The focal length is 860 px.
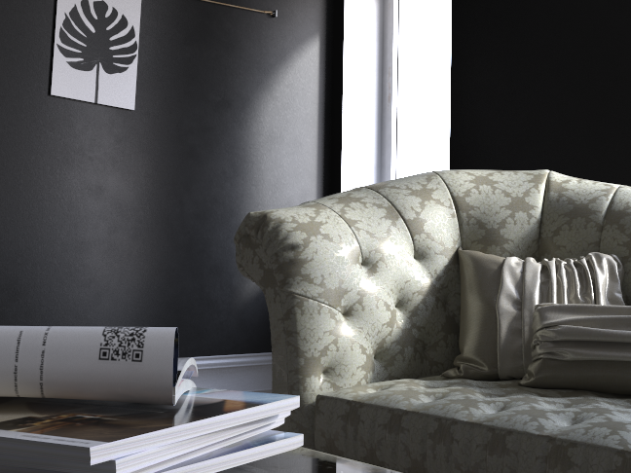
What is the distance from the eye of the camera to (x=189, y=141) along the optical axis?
14.4 feet

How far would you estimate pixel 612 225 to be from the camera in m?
2.72

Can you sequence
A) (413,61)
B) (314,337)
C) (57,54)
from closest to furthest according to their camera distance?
(314,337)
(57,54)
(413,61)

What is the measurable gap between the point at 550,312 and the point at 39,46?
8.73 ft

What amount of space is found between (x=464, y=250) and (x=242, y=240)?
0.72 meters

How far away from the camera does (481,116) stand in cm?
409

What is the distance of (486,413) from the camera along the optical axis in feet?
6.59

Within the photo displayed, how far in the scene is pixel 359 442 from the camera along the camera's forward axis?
2.21 metres

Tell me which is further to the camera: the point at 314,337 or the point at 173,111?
the point at 173,111

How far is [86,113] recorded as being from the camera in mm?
4052

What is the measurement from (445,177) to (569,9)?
4.27 feet

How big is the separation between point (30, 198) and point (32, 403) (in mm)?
3373

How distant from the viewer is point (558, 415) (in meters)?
1.89

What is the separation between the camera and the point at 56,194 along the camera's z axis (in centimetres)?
396

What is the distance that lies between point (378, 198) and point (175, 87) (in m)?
1.88

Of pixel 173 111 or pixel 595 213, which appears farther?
pixel 173 111

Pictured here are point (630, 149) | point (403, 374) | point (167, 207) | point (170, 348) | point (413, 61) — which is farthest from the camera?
point (413, 61)

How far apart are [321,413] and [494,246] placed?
0.87 m

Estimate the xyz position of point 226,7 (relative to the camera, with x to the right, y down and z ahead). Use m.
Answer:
(-0.46, -1.19, 4.54)

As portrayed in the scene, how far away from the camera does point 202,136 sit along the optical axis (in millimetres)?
4431

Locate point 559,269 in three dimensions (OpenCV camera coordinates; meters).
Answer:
(0.74, 0.10, 2.58)

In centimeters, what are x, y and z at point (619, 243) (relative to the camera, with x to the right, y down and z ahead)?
(96, 2, 268)

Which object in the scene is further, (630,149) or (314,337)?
(630,149)
